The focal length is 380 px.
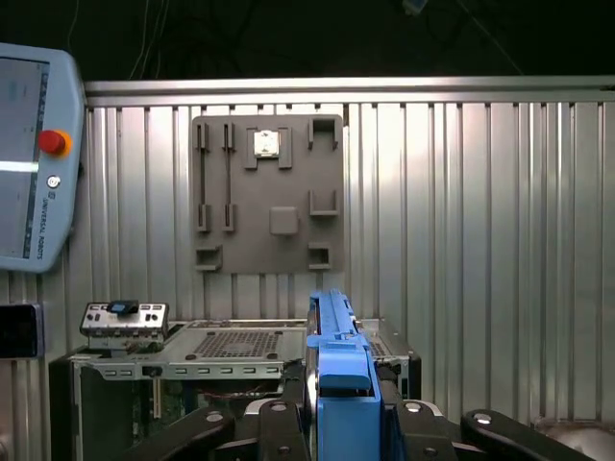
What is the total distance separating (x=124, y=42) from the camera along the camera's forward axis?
1.359 metres

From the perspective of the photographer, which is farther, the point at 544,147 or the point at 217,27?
the point at 217,27

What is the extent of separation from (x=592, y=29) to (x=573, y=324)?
134.8 cm

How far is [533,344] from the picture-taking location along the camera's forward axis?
534mm

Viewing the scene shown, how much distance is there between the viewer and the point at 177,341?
42.8cm

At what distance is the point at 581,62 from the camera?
1352 millimetres

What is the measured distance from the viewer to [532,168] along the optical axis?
20.90 inches

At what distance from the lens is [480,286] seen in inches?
20.98

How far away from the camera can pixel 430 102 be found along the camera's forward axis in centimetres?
53.0

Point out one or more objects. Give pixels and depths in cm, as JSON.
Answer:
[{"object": "teach pendant", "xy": [30, 154], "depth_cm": 49.6}, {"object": "disk", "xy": [337, 370], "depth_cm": 13.1}]

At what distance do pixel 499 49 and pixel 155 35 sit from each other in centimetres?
123.4

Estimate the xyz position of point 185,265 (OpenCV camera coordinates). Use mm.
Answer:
(-170, 43, 534)

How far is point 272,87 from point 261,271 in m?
0.256

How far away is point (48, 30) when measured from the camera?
4.486 ft

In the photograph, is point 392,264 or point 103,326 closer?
point 103,326

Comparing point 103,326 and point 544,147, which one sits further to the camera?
point 544,147

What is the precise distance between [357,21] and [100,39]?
0.930 m

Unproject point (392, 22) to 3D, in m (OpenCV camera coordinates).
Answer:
(0.302, -0.753, 1.334)
